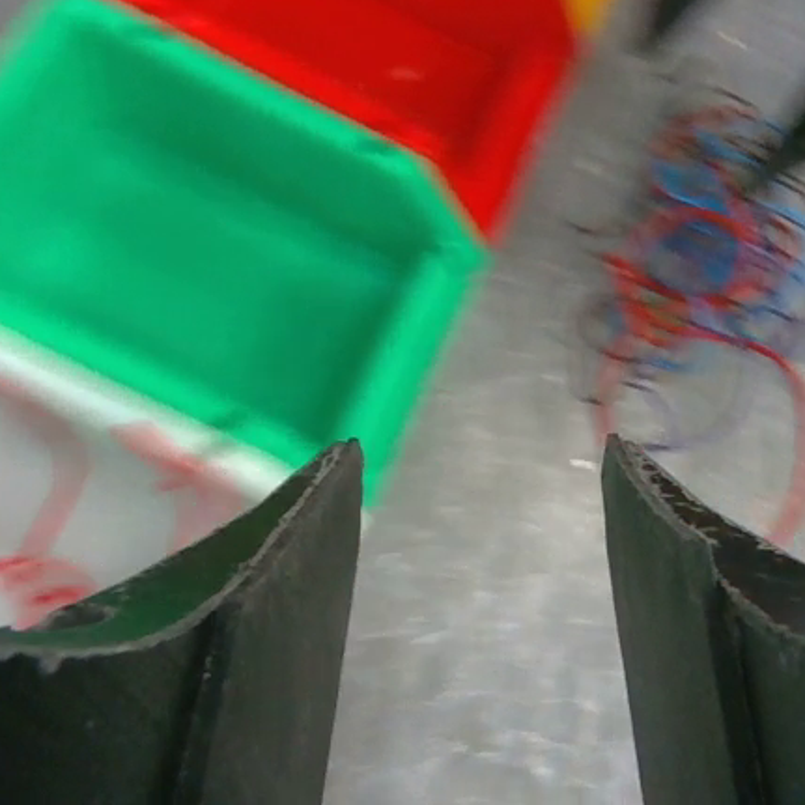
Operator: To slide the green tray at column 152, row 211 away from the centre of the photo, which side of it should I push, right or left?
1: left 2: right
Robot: 2
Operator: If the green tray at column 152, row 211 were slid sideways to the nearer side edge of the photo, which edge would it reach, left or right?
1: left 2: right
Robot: 1
